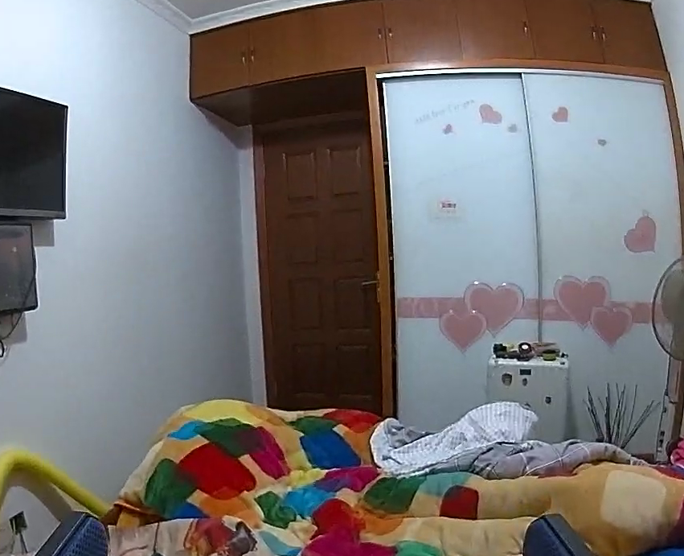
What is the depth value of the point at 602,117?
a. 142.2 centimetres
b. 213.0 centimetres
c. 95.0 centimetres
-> b.
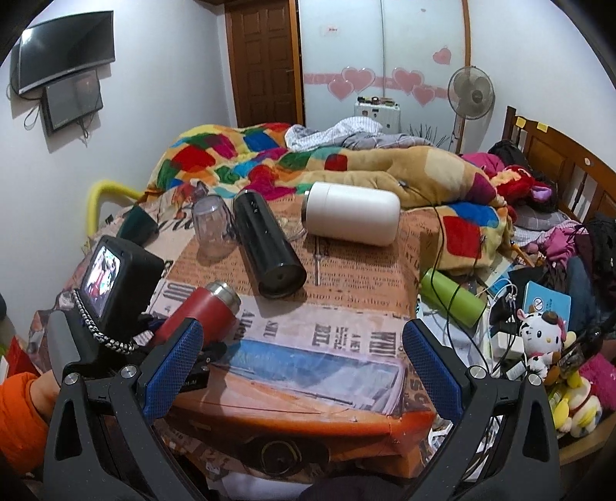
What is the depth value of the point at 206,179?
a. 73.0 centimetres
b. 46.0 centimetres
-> a.
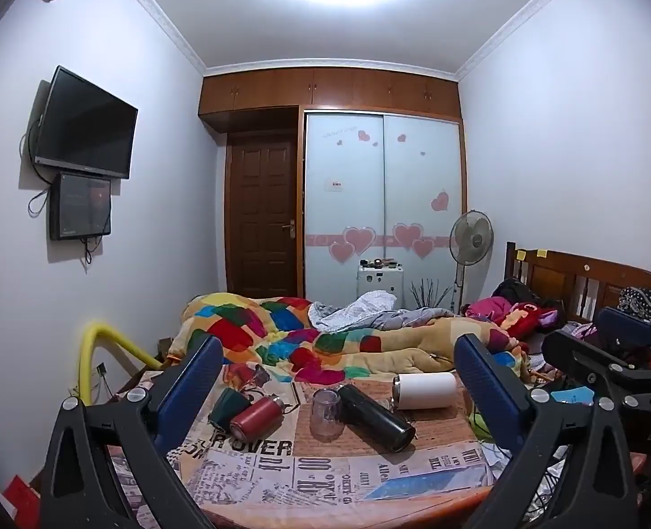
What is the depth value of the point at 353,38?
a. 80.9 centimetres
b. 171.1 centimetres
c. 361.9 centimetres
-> b.
